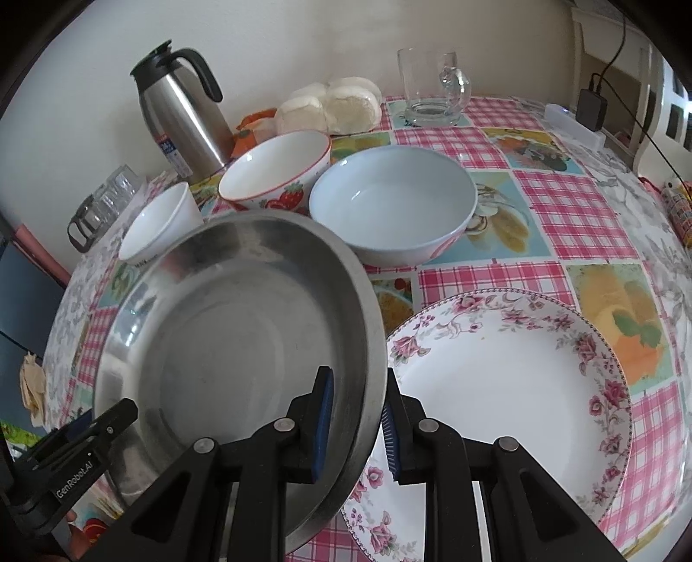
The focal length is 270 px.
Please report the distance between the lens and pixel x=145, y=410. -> approximately 0.151 m
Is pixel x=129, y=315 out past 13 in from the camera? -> no
